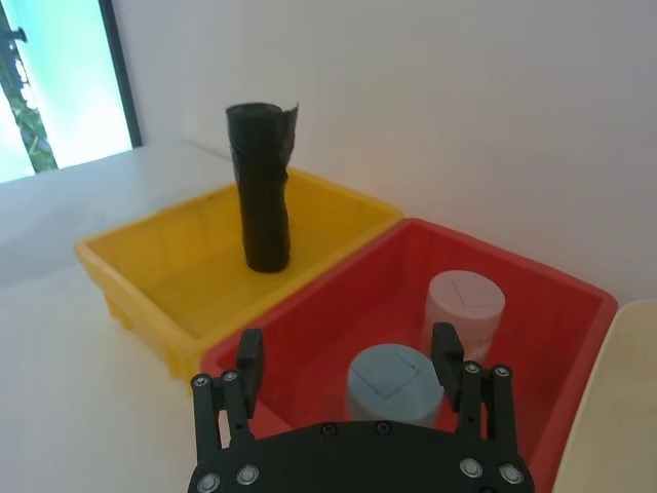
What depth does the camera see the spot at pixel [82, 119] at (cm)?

The depth is 102.7 cm.

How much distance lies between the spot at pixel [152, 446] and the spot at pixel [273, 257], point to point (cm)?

19.4 cm or so.

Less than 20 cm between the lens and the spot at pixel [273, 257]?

nope

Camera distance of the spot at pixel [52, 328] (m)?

Depth: 0.348 m.

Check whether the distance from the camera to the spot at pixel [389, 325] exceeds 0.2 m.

yep

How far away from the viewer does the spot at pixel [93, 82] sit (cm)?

The depth is 89.8 cm.

